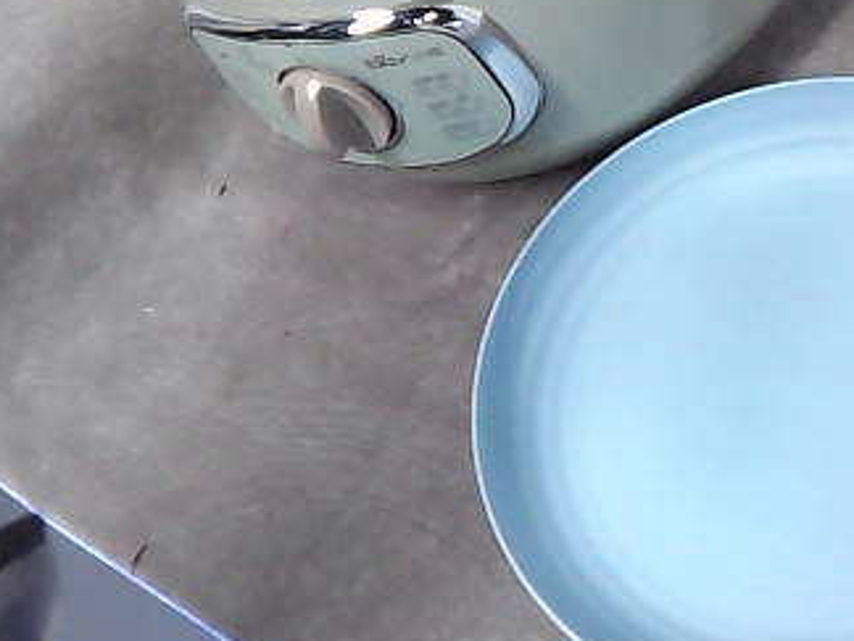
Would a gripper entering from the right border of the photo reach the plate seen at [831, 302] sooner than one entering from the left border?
yes

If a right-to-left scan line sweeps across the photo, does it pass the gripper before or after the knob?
before

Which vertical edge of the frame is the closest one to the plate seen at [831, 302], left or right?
right

